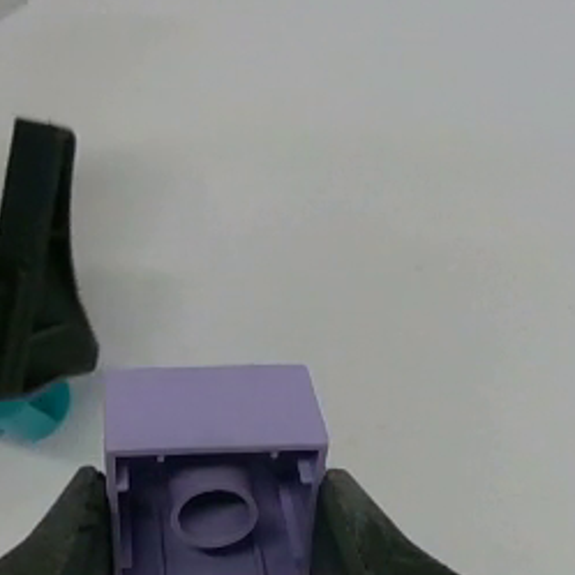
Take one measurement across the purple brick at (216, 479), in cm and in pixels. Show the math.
Physical size ≈ 3.2 cm
Endpoints: (109, 484), (321, 475)
Size in pixels = √((321 − 109)² + (484 − 475)²) = 212 px
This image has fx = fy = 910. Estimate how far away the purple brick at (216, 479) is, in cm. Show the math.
Distance from the camera = focal length × physical size ÷ size in pixels = 910 × 3.2 ÷ 212 = 13.7 cm
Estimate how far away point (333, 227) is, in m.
0.43
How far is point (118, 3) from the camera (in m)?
0.55
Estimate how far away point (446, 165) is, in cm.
42.1
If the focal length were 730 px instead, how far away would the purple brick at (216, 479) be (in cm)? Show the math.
Distance from the camera = focal length × physical size ÷ size in pixels = 730 × 3.2 ÷ 212 = 11.0 cm
